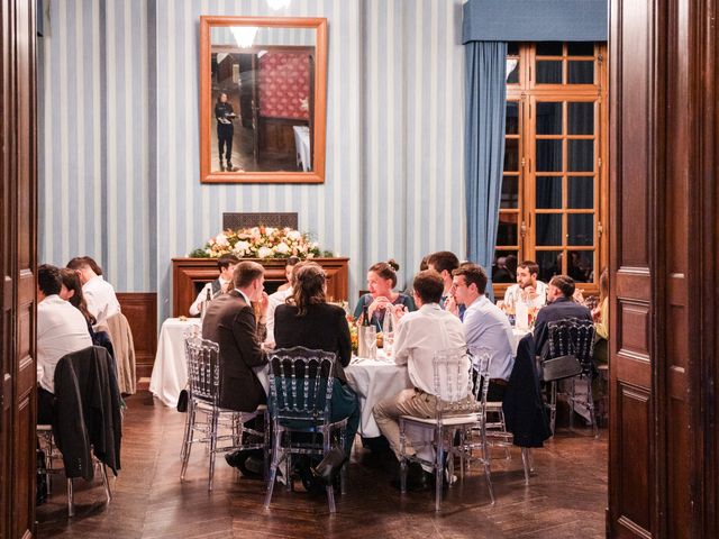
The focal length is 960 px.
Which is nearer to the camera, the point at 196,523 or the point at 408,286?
the point at 196,523

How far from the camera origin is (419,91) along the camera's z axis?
33.4 feet

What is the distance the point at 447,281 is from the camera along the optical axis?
7316 millimetres

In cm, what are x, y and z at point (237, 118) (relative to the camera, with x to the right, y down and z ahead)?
(-123, -153, 973)

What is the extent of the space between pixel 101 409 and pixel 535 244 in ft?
21.0

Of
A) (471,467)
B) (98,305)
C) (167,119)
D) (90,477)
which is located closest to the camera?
(90,477)

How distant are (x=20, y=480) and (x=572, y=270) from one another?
300 inches

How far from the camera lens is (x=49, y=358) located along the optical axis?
510cm

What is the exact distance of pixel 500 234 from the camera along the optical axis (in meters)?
10.4

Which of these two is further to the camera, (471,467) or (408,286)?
(408,286)

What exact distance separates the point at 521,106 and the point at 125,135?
4.21 m

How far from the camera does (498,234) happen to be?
10414 mm

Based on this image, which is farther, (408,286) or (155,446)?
(408,286)

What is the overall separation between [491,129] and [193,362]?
5372 mm

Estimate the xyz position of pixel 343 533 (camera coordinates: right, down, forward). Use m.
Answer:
(-0.08, 1.31, 4.77)

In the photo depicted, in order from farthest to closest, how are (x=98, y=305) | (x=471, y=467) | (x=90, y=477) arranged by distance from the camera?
1. (x=98, y=305)
2. (x=471, y=467)
3. (x=90, y=477)

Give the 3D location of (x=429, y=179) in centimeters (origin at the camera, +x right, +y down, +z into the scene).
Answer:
(75, -96, 1022)

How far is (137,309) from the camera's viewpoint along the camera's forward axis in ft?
32.6

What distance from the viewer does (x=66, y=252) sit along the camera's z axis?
32.9ft

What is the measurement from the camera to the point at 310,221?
32.2 ft

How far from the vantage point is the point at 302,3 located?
970 cm

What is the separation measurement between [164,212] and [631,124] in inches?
254

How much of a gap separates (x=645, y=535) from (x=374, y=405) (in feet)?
6.88
